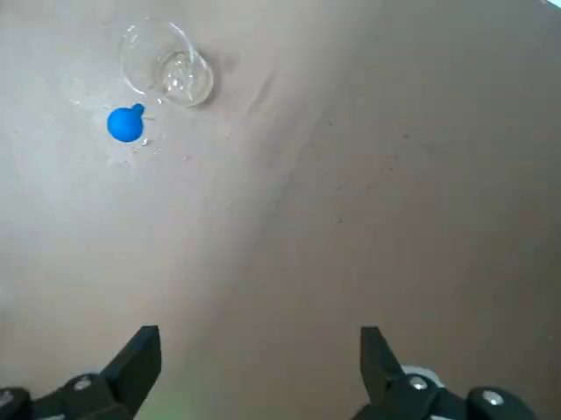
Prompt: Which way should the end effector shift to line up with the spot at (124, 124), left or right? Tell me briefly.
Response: Left, no doubt.

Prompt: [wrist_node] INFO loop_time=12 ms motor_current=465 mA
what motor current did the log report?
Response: 465 mA

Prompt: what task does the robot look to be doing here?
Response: maybe picking up a small item

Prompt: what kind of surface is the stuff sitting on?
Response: a plain, smooth beige-grey surface

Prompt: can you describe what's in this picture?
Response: A clear round cup or dish and a small blue bulb-shaped object sit near the top left of a plain surface with some specks on it, with two black gripper fingers at the bottom edge.

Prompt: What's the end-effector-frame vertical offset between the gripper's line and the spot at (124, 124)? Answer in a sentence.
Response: You need 12.0 cm up.

